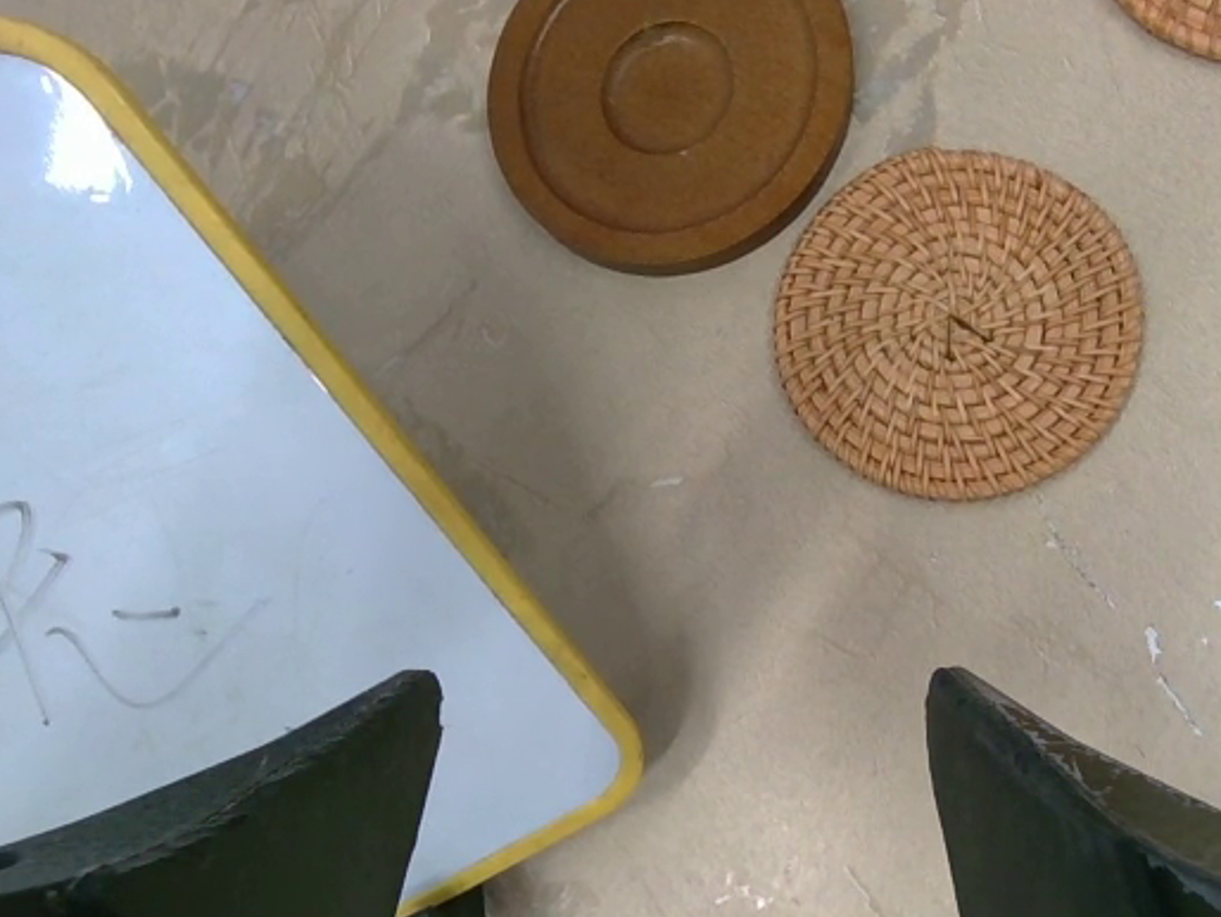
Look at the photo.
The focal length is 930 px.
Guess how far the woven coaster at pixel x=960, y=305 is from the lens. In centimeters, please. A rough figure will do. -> 25 centimeters, roughly.
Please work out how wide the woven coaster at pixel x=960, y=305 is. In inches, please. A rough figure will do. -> Just about 4 inches.
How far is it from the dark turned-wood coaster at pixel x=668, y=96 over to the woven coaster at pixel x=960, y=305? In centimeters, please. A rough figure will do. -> It comes to 11 centimeters.
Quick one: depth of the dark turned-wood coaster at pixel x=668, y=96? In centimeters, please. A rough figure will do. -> The depth is 27 centimeters.
